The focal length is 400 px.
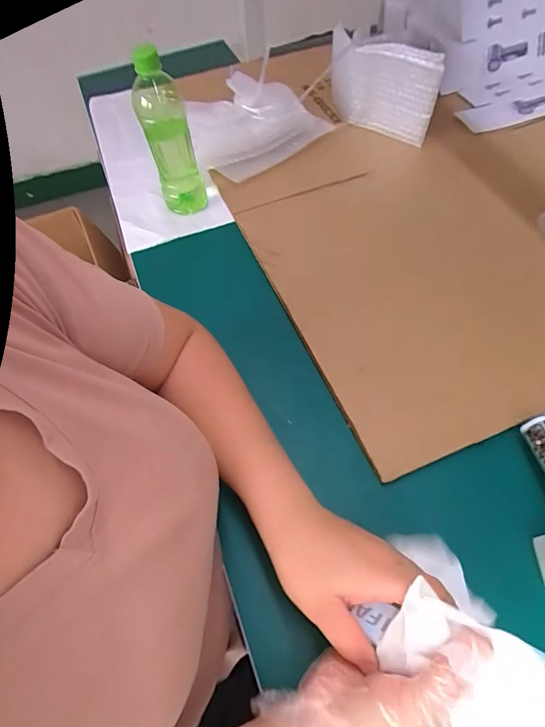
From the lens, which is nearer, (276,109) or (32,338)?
(32,338)

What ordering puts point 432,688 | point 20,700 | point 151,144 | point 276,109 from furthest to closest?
point 276,109 → point 151,144 → point 432,688 → point 20,700

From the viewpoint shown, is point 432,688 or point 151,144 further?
point 151,144

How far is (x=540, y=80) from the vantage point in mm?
687

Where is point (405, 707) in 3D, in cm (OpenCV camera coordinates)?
(7.5, 19.6, 23.0)

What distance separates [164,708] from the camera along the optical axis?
0.240 m

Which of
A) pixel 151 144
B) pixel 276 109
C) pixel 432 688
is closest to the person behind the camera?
pixel 432 688

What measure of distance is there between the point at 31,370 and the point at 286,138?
1.858 ft

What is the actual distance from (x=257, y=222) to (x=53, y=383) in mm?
444

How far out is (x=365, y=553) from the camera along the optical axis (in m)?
0.289

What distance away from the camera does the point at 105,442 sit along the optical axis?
0.794 feet

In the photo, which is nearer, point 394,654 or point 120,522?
point 120,522

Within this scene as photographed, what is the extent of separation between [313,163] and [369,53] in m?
0.153

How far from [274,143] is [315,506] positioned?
552mm

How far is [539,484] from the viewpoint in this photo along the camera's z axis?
409 millimetres

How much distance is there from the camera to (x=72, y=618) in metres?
0.207

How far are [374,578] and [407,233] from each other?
0.491 metres

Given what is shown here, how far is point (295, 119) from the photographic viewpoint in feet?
2.016

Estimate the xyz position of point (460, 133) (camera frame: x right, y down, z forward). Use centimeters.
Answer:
(30.6, -37.4, 65.8)

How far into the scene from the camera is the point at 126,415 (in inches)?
10.23

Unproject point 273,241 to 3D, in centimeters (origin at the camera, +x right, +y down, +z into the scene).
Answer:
(0.1, -18.4, 61.0)

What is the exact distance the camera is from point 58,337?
0.255 meters

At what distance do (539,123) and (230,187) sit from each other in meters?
0.506
